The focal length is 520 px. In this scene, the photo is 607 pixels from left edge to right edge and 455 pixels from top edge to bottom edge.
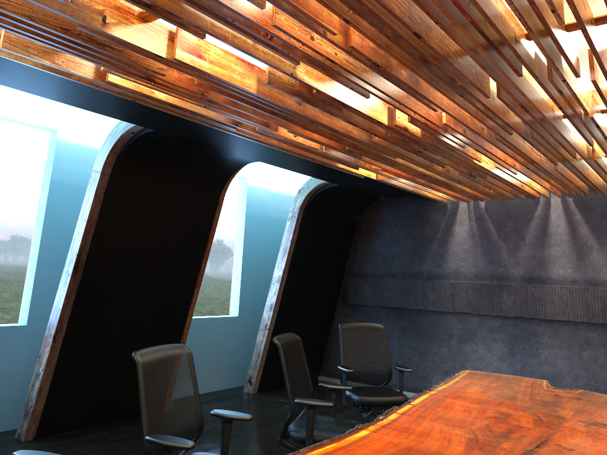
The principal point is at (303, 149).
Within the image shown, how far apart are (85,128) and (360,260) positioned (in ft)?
16.1

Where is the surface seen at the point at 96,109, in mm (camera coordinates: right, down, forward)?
(-1797, -349, 4510)

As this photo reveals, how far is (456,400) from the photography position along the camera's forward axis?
159 inches

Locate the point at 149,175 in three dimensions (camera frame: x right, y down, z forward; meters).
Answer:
(-1.70, 0.28, 5.72)

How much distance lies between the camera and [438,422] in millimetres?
3378

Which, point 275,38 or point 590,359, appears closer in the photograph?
point 275,38

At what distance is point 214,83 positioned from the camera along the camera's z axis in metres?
3.48

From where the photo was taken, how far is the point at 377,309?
27.9ft

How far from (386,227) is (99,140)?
15.6ft

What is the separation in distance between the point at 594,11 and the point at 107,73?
2951 mm

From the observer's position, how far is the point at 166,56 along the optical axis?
3.08 metres

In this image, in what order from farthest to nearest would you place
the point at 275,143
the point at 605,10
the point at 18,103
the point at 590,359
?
the point at 590,359 > the point at 18,103 > the point at 275,143 > the point at 605,10

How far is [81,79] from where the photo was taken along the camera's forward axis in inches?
139

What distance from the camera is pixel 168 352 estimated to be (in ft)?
11.0

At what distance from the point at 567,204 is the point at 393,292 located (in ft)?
9.65

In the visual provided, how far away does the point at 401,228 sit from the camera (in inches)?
337

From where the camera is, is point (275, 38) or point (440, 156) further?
point (440, 156)

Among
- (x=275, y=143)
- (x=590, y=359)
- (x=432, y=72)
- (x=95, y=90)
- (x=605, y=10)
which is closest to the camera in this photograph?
(x=605, y=10)

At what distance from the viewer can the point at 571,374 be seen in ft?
21.9

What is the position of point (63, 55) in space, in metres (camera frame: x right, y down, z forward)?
(-1.52, -0.60, 3.30)

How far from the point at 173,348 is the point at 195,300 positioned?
3.18 meters

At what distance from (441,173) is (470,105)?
2.24 meters

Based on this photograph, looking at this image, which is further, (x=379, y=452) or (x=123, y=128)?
(x=123, y=128)
